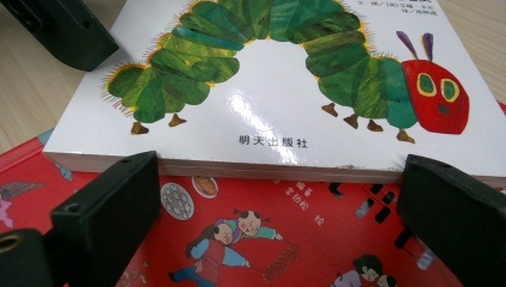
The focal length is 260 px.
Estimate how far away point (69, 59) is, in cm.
10.4
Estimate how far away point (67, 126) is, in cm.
8.7
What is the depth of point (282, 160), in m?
0.08
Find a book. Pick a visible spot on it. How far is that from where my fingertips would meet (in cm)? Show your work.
Where the fingertips would meet: pixel (273, 158), depth ≈ 11.2 cm
Book: pixel (290, 90), depth ≈ 9.8 cm
Forward = object depth − fingertip depth = 9.8 − 11.2 = -1.4 cm
Right of the fingertips ≈ 0.5 cm
Down from the fingertips ≈ -2.7 cm
Total distance = √(forward² + right² + down²) = √((-1.4)² + 0.5² + (-2.7)²) = 3.1 cm
